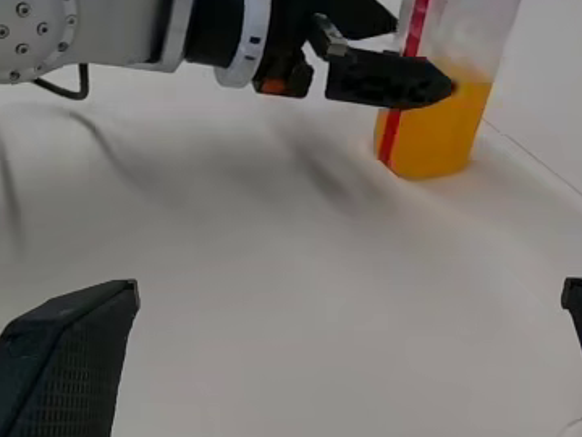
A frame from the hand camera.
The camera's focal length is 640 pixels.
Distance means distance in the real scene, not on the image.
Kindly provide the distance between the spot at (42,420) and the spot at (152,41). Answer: 25.5 centimeters
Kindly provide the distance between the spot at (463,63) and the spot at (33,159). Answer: 23.8 centimeters
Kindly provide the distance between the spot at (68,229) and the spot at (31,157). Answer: 6.9 centimeters
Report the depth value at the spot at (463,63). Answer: 33.6 centimeters
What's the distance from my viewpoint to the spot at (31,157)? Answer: 35.0 centimeters
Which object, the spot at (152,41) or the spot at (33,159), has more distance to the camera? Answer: the spot at (33,159)
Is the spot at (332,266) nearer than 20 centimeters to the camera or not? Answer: no
